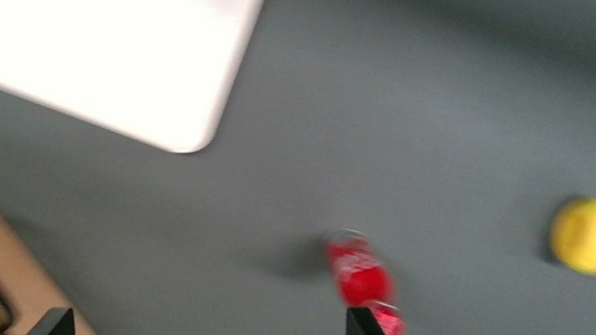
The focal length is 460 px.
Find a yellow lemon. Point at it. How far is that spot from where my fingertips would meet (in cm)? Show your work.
Where the fingertips would meet: pixel (205, 316), depth ≈ 15.5 cm
Yellow lemon: pixel (581, 230), depth ≈ 52.1 cm
Ahead = object depth − fingertip depth = 52.1 − 15.5 = 36.6 cm
Right of the fingertips ≈ 40.6 cm
Down from the fingertips ≈ 2.9 cm
Distance = √(ahead² + right² + down²) = √(36.6² + 40.6² + 2.9²) = 54.7 cm
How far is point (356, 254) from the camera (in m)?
0.503
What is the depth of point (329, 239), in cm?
57.4
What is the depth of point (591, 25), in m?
0.517
